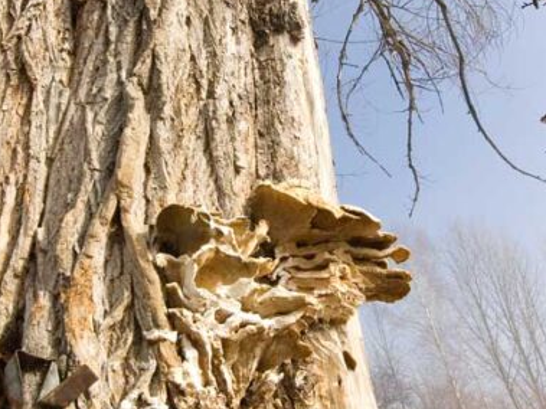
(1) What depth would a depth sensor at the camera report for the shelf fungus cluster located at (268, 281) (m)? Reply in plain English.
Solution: I'd estimate 1.83 metres.
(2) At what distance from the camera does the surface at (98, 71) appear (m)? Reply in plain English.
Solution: Maybe 2.05 metres.
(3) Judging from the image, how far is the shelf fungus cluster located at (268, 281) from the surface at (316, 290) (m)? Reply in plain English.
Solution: ~0.10 metres
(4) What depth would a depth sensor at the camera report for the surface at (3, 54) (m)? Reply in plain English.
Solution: I'd say 2.07 metres.
